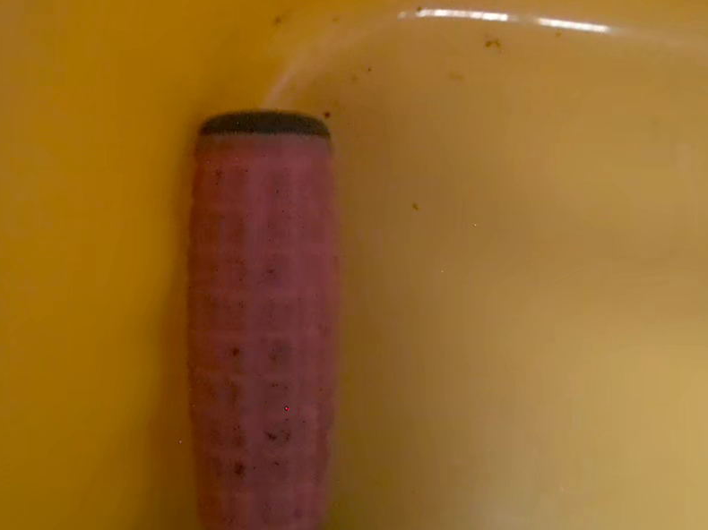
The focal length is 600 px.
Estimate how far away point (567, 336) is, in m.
0.098
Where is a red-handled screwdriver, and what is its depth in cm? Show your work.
Pixel: (263, 225)
Opposite edges: (196, 462), (328, 462)
Size in pixels = 328 - 196 = 132 px
True size ~ 1.7 cm
Depth = focal length * true size / size in pixels = 600 * 1.7 / 132 = 7.7 cm
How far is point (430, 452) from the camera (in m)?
0.099
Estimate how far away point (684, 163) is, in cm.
9.6
